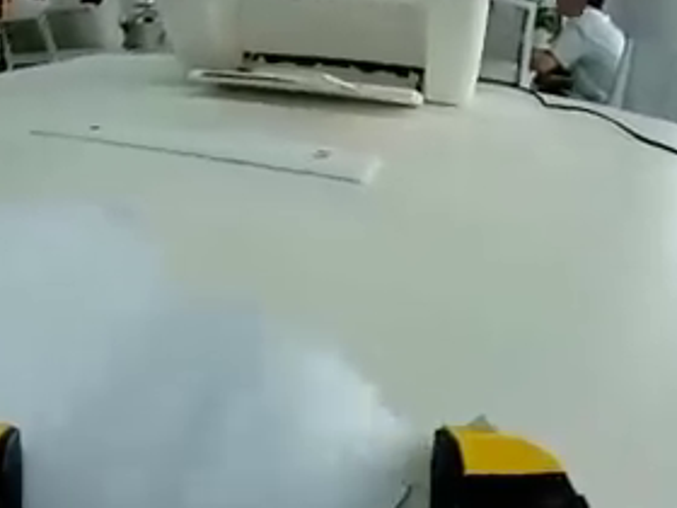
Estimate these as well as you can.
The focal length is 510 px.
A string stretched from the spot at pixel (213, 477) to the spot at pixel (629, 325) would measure 162 mm.
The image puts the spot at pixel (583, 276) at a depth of 212 mm.
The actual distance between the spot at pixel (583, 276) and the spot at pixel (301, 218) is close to 137 mm.
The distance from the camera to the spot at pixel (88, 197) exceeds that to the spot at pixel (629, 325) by 70 mm.
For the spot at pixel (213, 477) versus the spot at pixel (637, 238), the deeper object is the spot at pixel (637, 238).
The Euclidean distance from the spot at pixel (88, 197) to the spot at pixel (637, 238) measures 305 mm.
